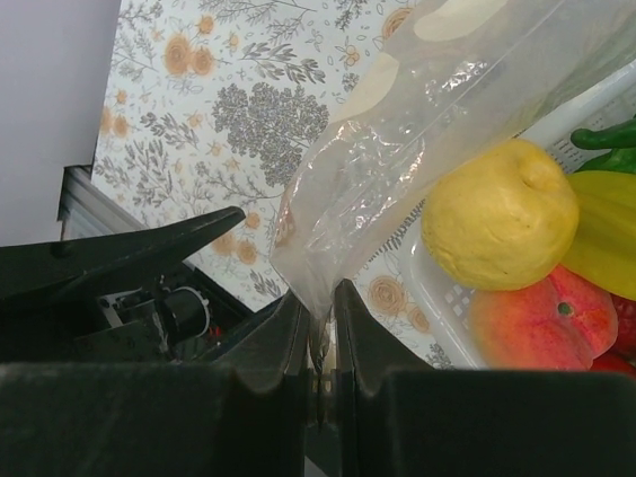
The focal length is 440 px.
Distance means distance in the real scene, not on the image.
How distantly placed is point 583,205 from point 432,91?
0.12 m

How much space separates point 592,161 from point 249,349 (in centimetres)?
24.8

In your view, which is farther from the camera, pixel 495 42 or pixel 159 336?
pixel 159 336

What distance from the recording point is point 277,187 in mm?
472

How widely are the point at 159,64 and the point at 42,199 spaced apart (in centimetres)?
29.9

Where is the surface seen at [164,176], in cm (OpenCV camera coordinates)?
(-19.5, -7.9, 56.5)

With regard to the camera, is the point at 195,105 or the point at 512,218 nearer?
the point at 512,218

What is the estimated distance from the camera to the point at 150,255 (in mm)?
198

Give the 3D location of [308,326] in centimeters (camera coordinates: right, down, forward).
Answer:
(-0.2, 2.0, 10.4)

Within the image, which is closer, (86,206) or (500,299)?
(500,299)

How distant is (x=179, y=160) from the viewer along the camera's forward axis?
545 millimetres

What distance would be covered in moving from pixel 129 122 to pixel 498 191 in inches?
20.74

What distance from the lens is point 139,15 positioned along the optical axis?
1.765ft

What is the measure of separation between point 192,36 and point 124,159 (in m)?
0.20

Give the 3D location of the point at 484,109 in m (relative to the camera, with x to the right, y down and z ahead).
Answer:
(0.053, -0.041, 0.138)

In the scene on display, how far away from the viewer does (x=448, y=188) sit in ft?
0.68

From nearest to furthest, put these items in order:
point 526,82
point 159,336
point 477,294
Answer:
1. point 526,82
2. point 477,294
3. point 159,336

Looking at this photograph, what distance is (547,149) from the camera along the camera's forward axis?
0.793ft

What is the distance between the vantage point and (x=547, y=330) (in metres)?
0.23

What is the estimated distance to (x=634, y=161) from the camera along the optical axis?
22.7cm

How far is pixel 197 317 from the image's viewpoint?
1.753ft

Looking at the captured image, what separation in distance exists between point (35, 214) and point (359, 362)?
0.74 meters

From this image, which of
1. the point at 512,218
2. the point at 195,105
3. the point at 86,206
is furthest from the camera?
the point at 86,206
